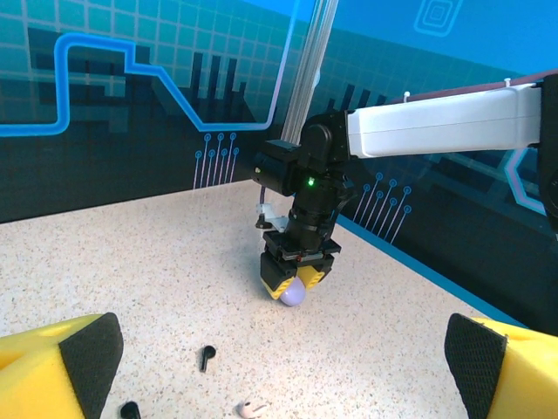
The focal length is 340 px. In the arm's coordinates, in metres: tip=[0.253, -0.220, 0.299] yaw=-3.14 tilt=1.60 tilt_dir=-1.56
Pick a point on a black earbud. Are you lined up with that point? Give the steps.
Black earbud: pixel (207, 356)
Where the gripper would land if lowered vertically: below the image
Offset right in the image ≈ -0.025 m
Offset up in the image ≈ 0.219 m
Image right, in the arm's axes = (cos(yaw), sin(yaw)) = (cos(-3.14), sin(-3.14)) = (-1.000, -0.002)
Image up, in the arm's axes = (-sin(yaw), cos(yaw)) = (0.002, -1.000)
Move = offset right × image right + offset up × image up = -0.025 × (-1.000, -0.002) + 0.219 × (0.002, -1.000) = (0.025, -0.219) m
Target = tip + move = (0.253, -0.220) + (0.025, -0.219) = (0.278, -0.439) m
Length of the move = √(0.025² + (-0.219)²) = 0.220 m
Lined up (within 0.02 m)? 0.220 ≥ 0.02, so no
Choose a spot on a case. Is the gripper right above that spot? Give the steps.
Case: pixel (295, 293)
Where the gripper would land if lowered vertically: below the image
Offset right in the image ≈ 0.081 m
Offset up in the image ≈ 0.338 m
Image right, in the arm's axes = (cos(yaw), sin(yaw)) = (cos(-3.14), sin(-3.14)) = (-1.000, -0.002)
Image up, in the arm's axes = (-sin(yaw), cos(yaw)) = (0.002, -1.000)
Move = offset right × image right + offset up × image up = 0.081 × (-1.000, -0.002) + 0.338 × (0.002, -1.000) = (-0.080, -0.338) m
Target = tip + move = (0.253, -0.220) + (-0.080, -0.338) = (0.173, -0.558) m
Length of the move = √((-0.080)² + (-0.338)²) = 0.347 m
Lined up (within 0.02 m)? 0.347 ≥ 0.02, so no
